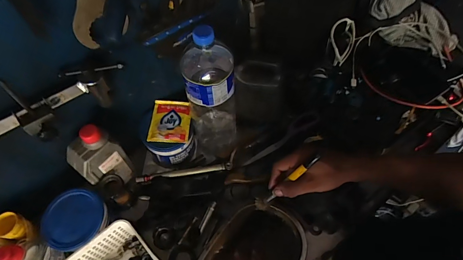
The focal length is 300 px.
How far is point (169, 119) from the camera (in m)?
0.601
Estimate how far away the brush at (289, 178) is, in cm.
50.8
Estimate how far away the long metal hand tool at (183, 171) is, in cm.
62.3
